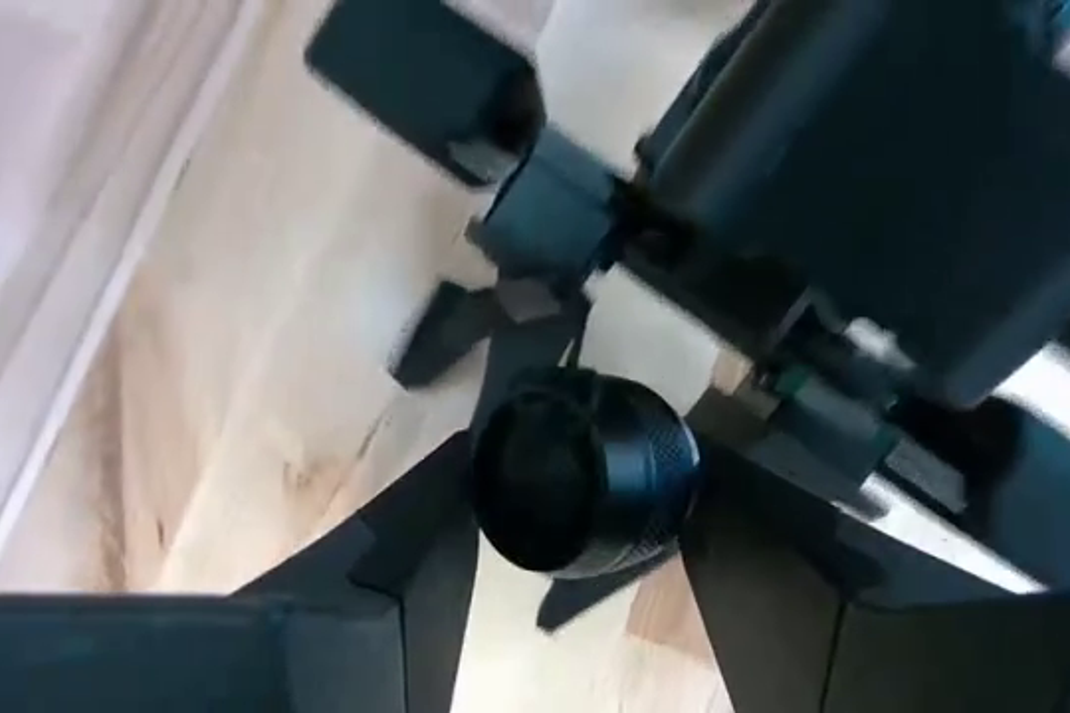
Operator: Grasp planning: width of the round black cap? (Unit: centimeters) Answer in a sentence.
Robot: I'd say 3.2 centimeters.
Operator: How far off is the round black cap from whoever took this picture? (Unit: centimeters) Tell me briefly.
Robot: About 8.4 centimeters from the camera.
